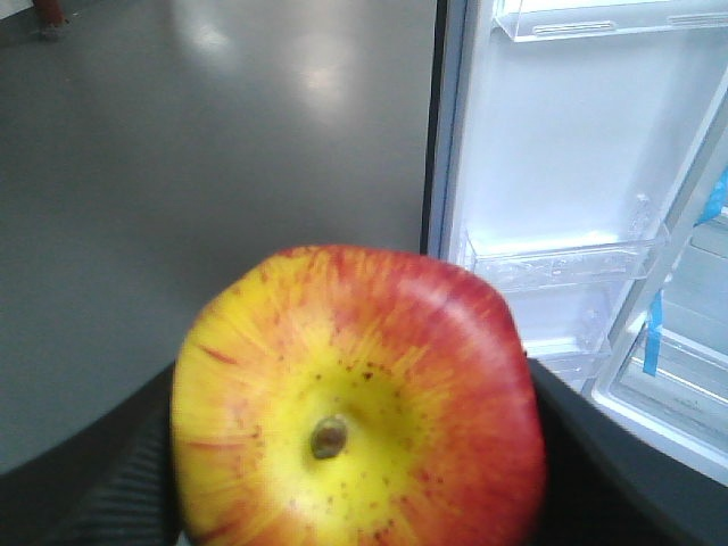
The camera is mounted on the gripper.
Kindly provide the distance between the spot at [328, 92] and the spot at [307, 146].
A) 0.8 metres
B) 0.2 metres
C) 0.4 metres
D) 0.1 metres
Answer: C) 0.4 metres
Has the spot at [645, 174] got more than 1.7 metres of space between it and the camera?
A) Yes
B) No
Answer: B) No
What's the distance to the spot at [290, 245] from the camera position?
A) 2.8 metres
B) 4.5 metres
C) 1.8 metres
Answer: C) 1.8 metres
how far away is the spot at [673, 439] from the camera in this shot
A) 1.3 metres
B) 0.6 metres
C) 0.3 metres
D) 0.2 metres
Answer: A) 1.3 metres
Estimate depth: the spot at [320, 92].
A) 2.6 metres
B) 1.5 metres
Answer: A) 2.6 metres
So how far is the spot at [673, 439] from the spot at [290, 245]?
A) 2.5 metres
B) 0.5 metres
C) 1.1 metres
D) 5.3 metres
Answer: C) 1.1 metres
Estimate how far from the lens the spot at [323, 358] is.
A) 0.2 metres
B) 0.1 metres
C) 0.3 metres
Answer: B) 0.1 metres
What's the distance from my viewpoint to the spot at [328, 92]?
A) 1.3 metres
B) 2.6 metres
Answer: B) 2.6 metres
